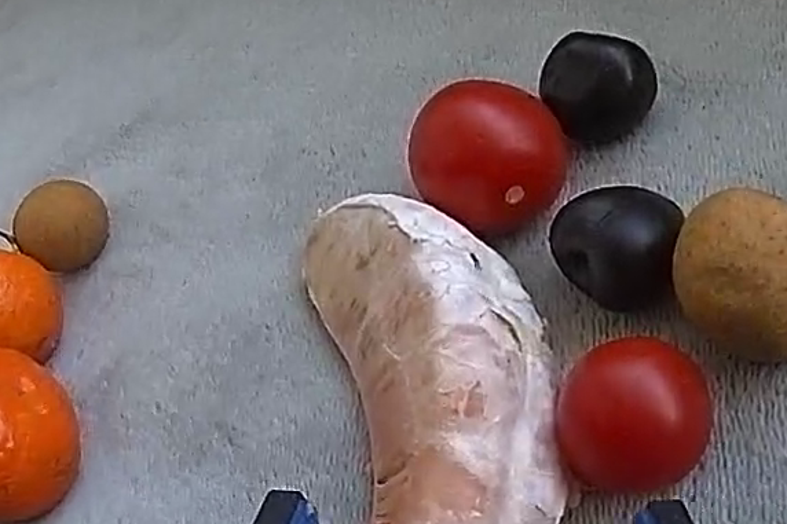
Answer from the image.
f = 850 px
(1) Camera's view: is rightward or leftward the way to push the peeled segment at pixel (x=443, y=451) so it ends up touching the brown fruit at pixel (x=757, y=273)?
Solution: rightward
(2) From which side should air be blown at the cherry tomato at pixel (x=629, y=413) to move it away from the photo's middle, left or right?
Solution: left
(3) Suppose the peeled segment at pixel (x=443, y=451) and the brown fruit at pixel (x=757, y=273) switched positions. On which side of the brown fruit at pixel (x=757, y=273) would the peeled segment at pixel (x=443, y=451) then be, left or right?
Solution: right
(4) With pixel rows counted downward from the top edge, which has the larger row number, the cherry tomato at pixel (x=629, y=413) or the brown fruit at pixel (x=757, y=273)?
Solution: the cherry tomato
